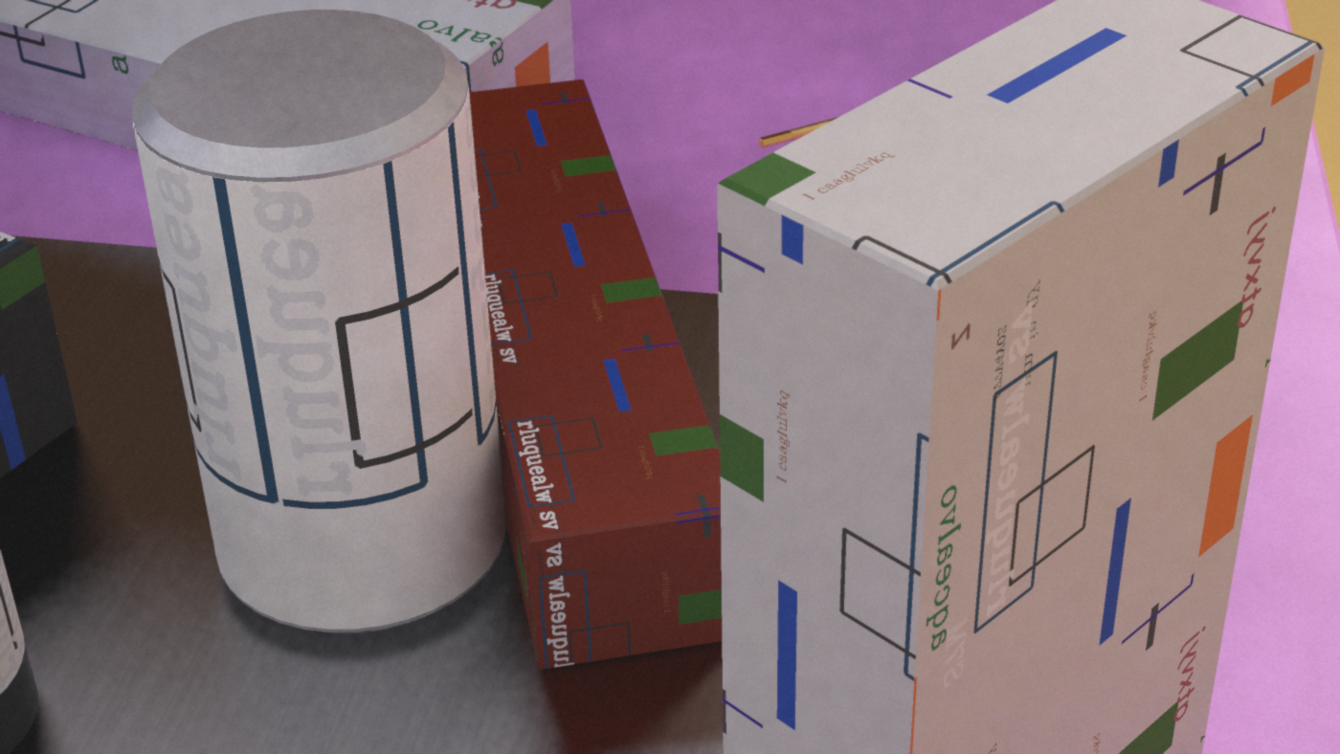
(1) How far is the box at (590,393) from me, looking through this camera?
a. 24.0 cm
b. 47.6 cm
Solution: b.
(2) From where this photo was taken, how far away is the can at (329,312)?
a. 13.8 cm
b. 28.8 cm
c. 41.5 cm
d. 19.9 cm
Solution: c.
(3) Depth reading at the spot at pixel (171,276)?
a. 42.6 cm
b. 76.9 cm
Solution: a.
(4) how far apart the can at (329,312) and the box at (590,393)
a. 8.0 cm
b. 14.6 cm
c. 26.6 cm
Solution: a.
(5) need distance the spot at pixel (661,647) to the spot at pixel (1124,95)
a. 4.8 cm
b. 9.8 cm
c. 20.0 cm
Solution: c.
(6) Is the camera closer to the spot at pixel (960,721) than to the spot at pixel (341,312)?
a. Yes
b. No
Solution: a.
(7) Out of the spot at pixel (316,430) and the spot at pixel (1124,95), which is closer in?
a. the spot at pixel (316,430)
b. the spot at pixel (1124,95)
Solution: b.
